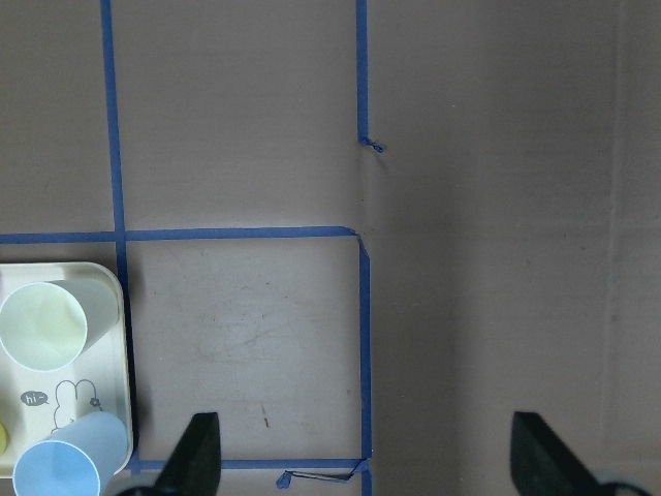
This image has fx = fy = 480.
- Using depth, how far is the spot at pixel (x=180, y=130) from the spot at pixel (x=103, y=335) (centimetres)? Format: JSON
- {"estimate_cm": 20.7}
- Between the spot at pixel (x=277, y=224) and the spot at pixel (x=339, y=391), how far is it (centimetres)? Format: JSON
- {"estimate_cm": 17.9}
- How far into the scene is the spot at pixel (x=103, y=335), counting from the camera (centimetres)? Format: JSON
- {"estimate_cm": 45.0}
- In this picture, how far from the camera is the spot at pixel (x=339, y=391) (centimetres)? Format: JSON
- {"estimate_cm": 48.5}
